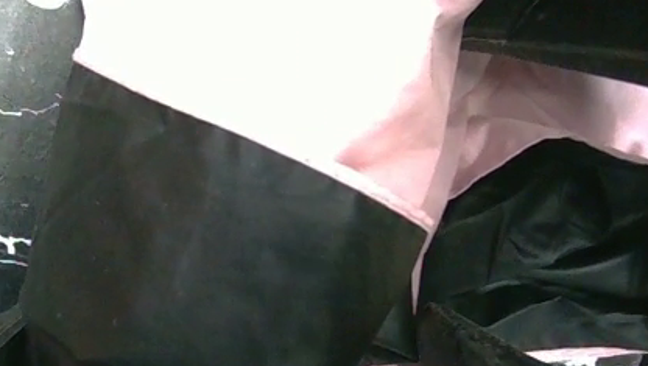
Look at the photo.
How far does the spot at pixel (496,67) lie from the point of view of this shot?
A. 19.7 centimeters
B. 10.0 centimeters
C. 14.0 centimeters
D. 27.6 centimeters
C

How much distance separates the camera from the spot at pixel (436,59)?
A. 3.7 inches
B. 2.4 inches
A

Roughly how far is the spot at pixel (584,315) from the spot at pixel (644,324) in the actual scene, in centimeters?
1.3 centimeters.

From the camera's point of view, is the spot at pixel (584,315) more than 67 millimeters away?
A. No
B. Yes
B

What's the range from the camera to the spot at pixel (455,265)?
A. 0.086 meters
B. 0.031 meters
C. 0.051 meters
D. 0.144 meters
D

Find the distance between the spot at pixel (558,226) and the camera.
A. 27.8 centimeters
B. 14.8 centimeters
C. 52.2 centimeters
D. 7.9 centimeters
B

